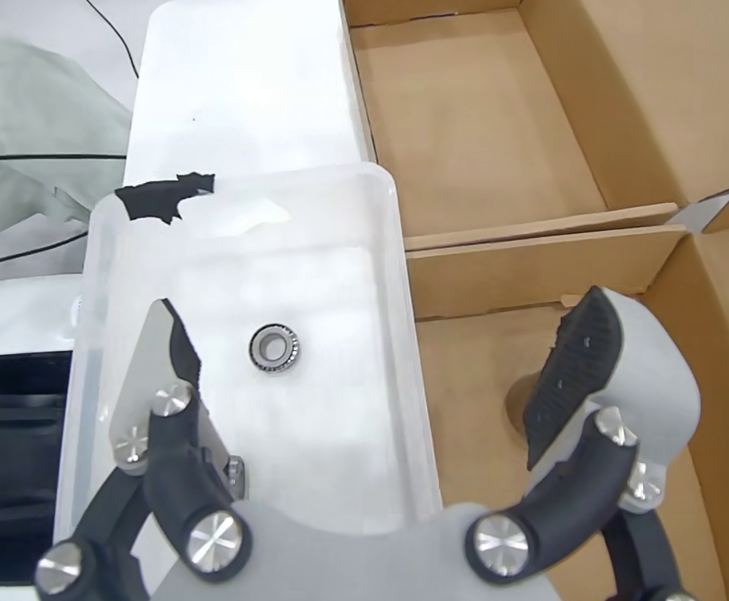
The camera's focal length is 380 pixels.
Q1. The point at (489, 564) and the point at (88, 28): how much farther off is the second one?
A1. Approximately 1130 millimeters.

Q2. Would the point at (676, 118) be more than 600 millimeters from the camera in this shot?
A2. No.

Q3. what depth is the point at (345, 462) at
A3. Approximately 278 millimeters.

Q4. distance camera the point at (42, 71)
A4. Approximately 469 millimeters.

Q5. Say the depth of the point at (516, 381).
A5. Approximately 282 millimeters.

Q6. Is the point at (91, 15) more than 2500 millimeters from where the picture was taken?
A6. No.

